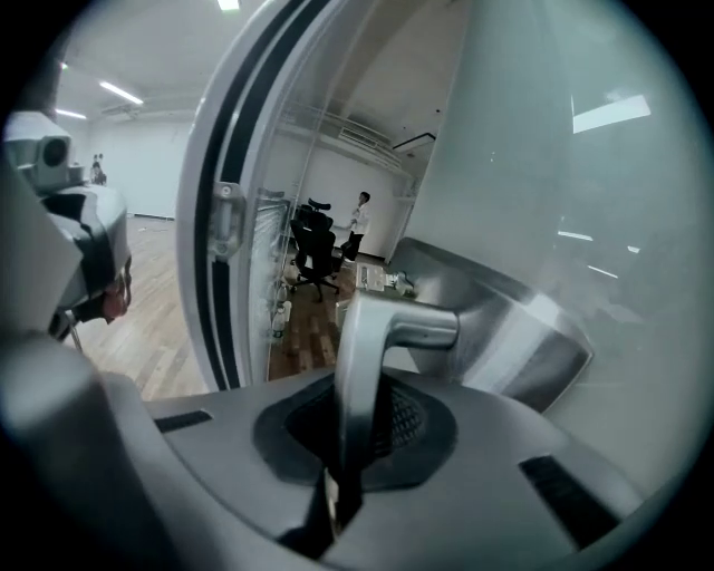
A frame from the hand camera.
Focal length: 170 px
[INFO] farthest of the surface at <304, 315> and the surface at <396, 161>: the surface at <396, 161>
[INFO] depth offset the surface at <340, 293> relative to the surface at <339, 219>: -2.4 m
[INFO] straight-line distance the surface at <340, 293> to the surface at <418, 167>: 4.8 m
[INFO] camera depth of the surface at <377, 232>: 5.5 m
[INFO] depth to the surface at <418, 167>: 4.5 m
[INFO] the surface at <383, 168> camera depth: 4.6 m
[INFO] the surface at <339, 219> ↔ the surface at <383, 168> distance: 2.1 m
